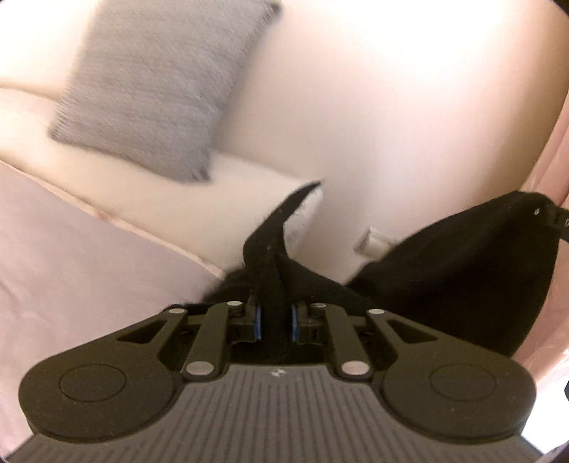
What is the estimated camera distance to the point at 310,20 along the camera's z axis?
398 millimetres

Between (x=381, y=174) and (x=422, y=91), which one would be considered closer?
(x=422, y=91)

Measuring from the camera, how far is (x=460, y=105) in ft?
1.486

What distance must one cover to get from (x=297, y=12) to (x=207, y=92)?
0.242 metres

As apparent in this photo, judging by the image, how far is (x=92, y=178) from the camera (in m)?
0.408

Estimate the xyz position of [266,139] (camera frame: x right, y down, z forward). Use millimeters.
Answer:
(-35, -193, 543)

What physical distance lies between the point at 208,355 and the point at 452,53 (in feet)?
2.125

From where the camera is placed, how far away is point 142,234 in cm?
42.6

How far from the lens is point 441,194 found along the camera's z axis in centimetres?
59.8

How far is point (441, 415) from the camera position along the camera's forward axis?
40 mm

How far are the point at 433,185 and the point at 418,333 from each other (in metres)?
0.628

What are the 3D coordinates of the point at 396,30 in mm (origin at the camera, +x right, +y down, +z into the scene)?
(231, -403, 390)

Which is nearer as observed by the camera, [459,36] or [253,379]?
[253,379]

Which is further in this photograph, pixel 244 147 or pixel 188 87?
pixel 244 147

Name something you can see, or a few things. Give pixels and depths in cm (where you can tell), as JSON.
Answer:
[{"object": "pink sheet", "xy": [89, 267], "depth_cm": 33.5}, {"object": "white pillow", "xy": [213, 207], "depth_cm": 46.2}, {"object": "pale wall", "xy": [391, 125], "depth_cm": 51.2}, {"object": "black garment", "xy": [462, 278]}, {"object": "grey knitted cushion", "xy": [160, 89], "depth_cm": 37.3}]

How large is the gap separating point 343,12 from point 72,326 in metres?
0.704

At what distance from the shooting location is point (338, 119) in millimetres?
515

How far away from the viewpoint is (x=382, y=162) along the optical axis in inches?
22.22
